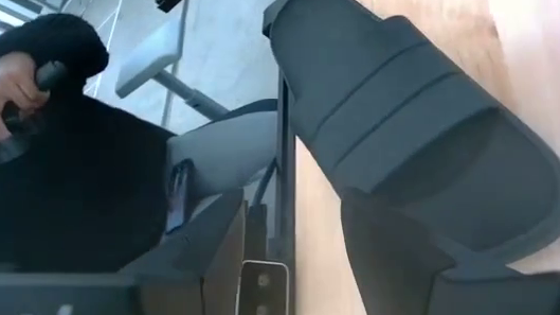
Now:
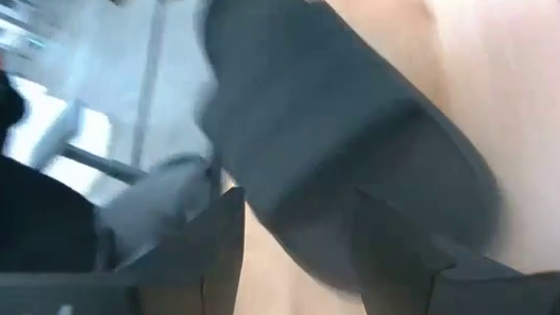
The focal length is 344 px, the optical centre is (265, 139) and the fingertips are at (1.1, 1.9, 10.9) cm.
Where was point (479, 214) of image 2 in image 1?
[551, 205]
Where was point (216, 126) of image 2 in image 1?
[304, 123]
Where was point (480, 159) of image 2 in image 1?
[555, 157]
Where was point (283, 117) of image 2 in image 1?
[375, 118]
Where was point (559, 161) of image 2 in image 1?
out of view
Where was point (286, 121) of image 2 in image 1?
[378, 122]
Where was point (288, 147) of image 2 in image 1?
[381, 144]
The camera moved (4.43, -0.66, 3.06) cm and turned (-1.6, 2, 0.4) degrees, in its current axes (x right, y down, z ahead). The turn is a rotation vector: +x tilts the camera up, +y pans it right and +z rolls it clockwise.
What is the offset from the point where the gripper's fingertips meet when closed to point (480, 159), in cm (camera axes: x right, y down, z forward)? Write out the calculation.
Same point in image 1: (555, 157)
Lens distortion: small
Corrected for the turn = (555, 157) rotated by (1.6, -2, -0.4) degrees = (535, 145)
Parallax in x = 535 − 480 = 55 px
Pixels from centre = 535 − 265 = 270 px
Depth = (focal length × move right − pixels from centre × move ahead) / parallax = (344 × 4.43 − 270 × 3.06) / 55 = (1523.92 − 826.2) / 55 = 697.72 / 55 = 12.7 cm
Right of the camera = (x − centre x) × depth / focal length = (480 − 265) × 12.7 / 344 = 7.9 cm
Down from the camera = (y − centre y) × depth / focal length = (159 − 139) × 12.7 / 344 = 0.7 cm
From the fingertips = (right, down, depth) − fingertips = (7.9, 0.7, 12.7) − (1.1, 1.9, 10.9) = (6.8, -1.2, 1.8) cm
Between the fingers? no
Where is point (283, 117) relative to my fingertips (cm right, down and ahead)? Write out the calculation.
Same point in image 1: (375, 118)
Lens distortion: small
Corrected for the turn = (375, 118) rotated by (1.6, -2, -0.4) degrees = (362, 108)
Parallax in x = 362 − 283 = 79 px
Pixels from centre = 362 − 265 = 97 px
Depth = (focal length × move right − pixels from centre × move ahead) / parallax = (344 × 4.43 − 97 × 3.06) / 79 = (1523.92 − 296.82) / 79 = 1227.1 / 79 = 15.5 cm
Right of the camera = (x − centre x) × depth / focal length = (283 − 265) × 15.5 / 344 = 0.8 cm
Down from the camera = (y − centre y) × depth / focal length = (117 − 139) × 15.5 / 344 = -1.0 cm
From the fingertips = (right, down, depth) − fingertips = (0.8, -1.0, 15.5) − (1.1, 1.9, 10.9) = (-0.3, -2.9, 4.6) cm
Between the fingers? no
